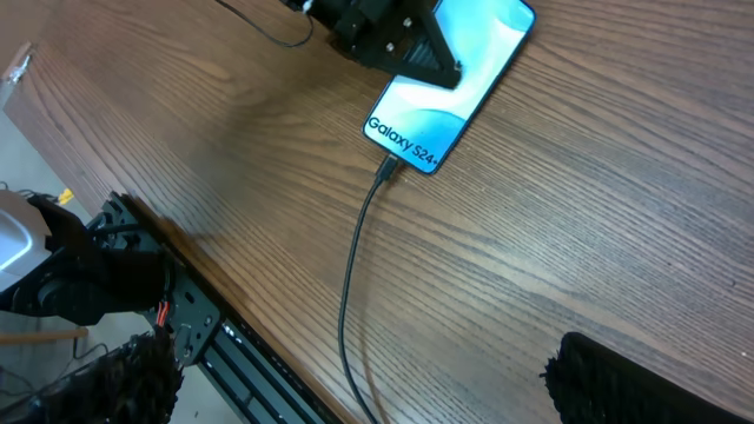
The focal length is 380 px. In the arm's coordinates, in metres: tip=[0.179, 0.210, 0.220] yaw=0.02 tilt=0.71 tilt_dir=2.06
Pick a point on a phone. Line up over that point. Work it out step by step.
Phone: pixel (422, 112)
Where the gripper would land: (480, 305)
Gap right in the picture ~ -0.037 m
Gap up in the picture ~ 0.160 m
Picture right, in the arm's axes = (cos(yaw), sin(yaw)) = (cos(0.02), sin(0.02)) = (1.000, 0.020)
Picture up, in the arm's axes = (-sin(yaw), cos(yaw)) = (-0.020, 1.000)
Move = gap right * picture right + gap up * picture up = -0.037 * (1.000, 0.020) + 0.160 * (-0.020, 1.000) = (-0.040, 0.159) m
Goal = tip + move = (0.179, 0.210) + (-0.040, 0.159) = (0.139, 0.369) m
Distance to move = sqrt((-0.040)**2 + 0.159**2) = 0.164 m
Lined up already (within 0.02 m)? 0.164 >= 0.02, so no
